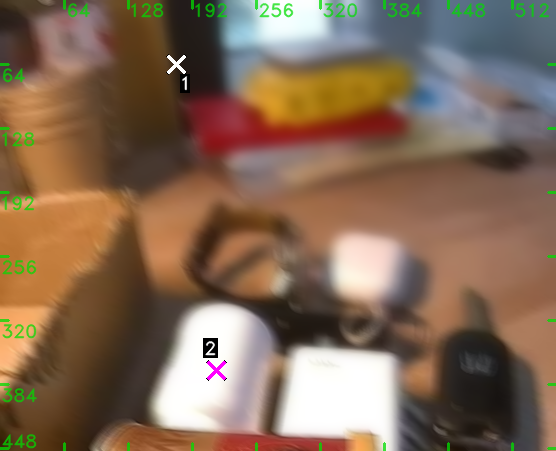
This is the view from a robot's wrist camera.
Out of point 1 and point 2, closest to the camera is point 2.
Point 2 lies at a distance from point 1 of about 46.3 centimetres.
